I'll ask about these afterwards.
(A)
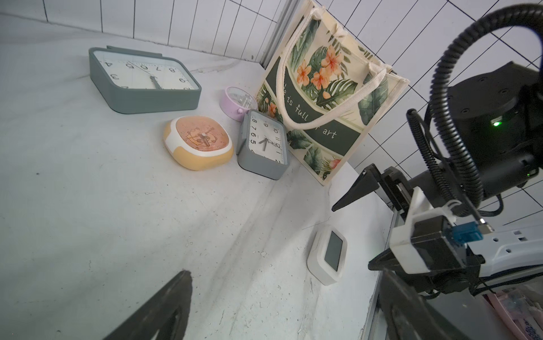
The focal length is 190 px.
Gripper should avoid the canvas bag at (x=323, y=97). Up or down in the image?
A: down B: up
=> A: down
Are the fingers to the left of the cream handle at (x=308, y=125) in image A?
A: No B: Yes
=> B: Yes
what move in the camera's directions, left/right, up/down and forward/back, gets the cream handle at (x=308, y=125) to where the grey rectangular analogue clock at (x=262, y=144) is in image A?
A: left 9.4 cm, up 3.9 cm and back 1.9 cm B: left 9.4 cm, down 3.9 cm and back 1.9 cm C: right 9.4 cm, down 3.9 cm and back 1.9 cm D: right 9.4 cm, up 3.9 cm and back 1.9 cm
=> B: left 9.4 cm, down 3.9 cm and back 1.9 cm
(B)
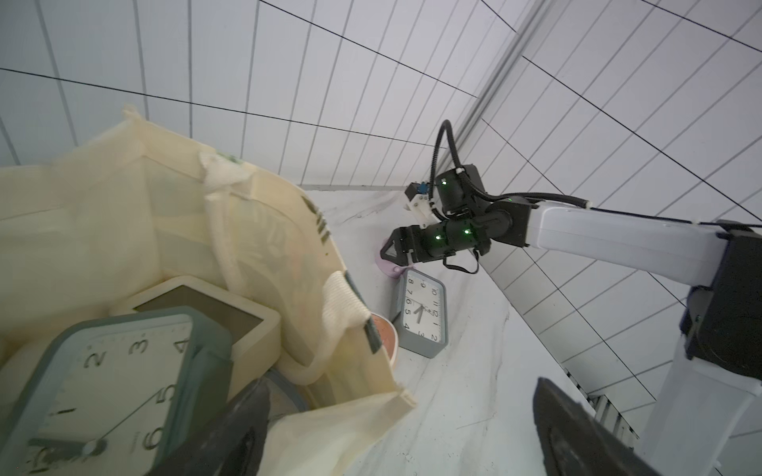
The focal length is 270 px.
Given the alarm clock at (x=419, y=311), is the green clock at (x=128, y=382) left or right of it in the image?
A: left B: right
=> A: left
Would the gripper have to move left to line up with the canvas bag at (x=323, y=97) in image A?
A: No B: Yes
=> A: No
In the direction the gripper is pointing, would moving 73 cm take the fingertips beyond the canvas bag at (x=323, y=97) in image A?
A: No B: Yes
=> B: Yes
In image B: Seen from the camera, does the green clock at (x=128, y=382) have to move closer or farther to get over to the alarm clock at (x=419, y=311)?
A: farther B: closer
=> A: farther
